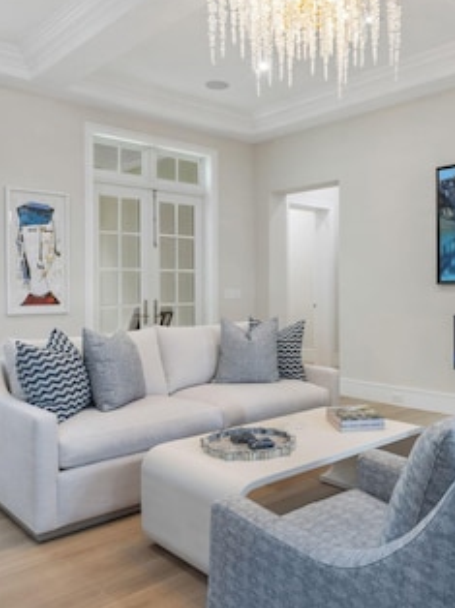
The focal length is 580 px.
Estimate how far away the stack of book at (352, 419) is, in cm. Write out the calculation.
Endpoints: (328, 419), (383, 417)
Actual size ≈ 27.7 cm
Size in pixels = √((383 − 328)² + (419 − 417)²) = 55 px
Distance from the camera = focal length × actual size / size in pixels = 580 × 27.7 / 55 = 292.1 cm
